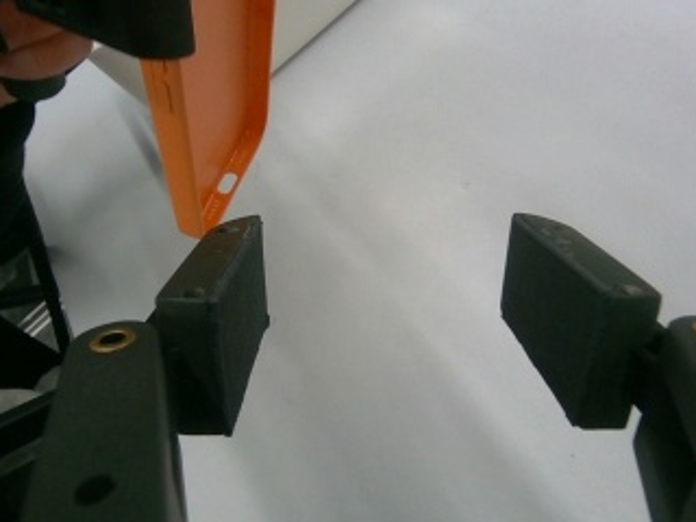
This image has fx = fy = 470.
Operator: Determine whether the spot at pixel column 423, row 183 is positioned farther from the camera than the spot at pixel column 301, row 42.
A: Yes B: No
Robot: B
Operator: What's the depth to the spot at pixel column 599, row 403?
A: 13.9 centimeters B: 7.9 centimeters C: 4.5 centimeters D: 24.6 centimeters
Robot: B
Operator: What's the as-the-crow-flies distance from the spot at pixel column 114, row 103 to the spot at pixel column 684, row 153?
A: 23.3 centimeters B: 78.8 centimeters C: 42.8 centimeters
Robot: C
Operator: Nearer to camera: the spot at pixel column 114, row 103, or the spot at pixel column 386, row 146?
A: the spot at pixel column 114, row 103 B: the spot at pixel column 386, row 146
Robot: B
Operator: What's the 3D distance the spot at pixel column 386, row 146 to the spot at pixel column 599, row 403?
A: 15.9 centimeters B: 22.7 centimeters
Robot: B
Operator: How far from the spot at pixel column 423, row 183 is the spot at pixel column 599, row 101?
A: 31.2 centimeters B: 10.0 centimeters C: 55.2 centimeters D: 17.6 centimeters
Robot: B
Operator: Please tell me the depth of the spot at pixel column 684, row 153 as seen from the camera.
A: 21.6 centimeters B: 36.4 centimeters
Robot: A
